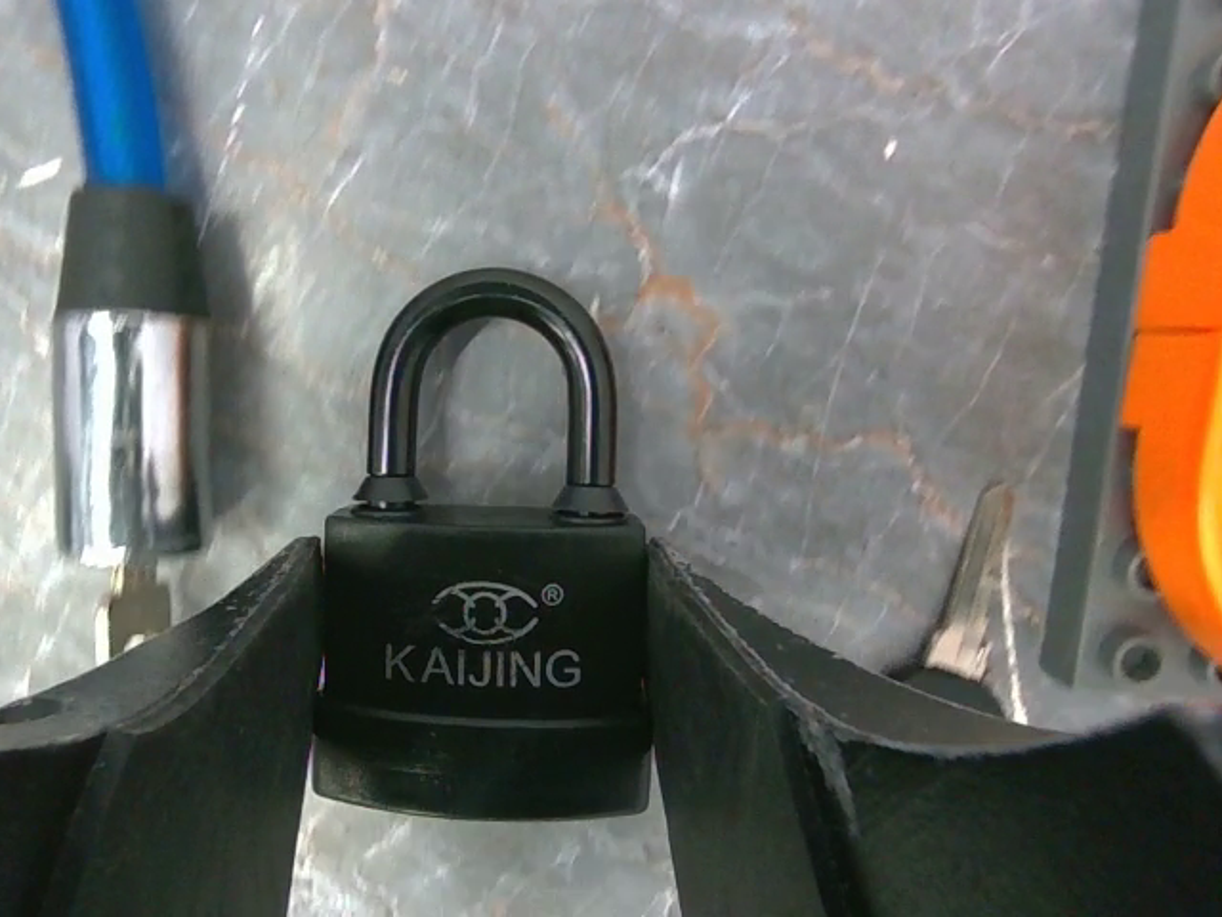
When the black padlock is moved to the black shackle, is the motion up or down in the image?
up
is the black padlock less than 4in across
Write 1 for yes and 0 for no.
1
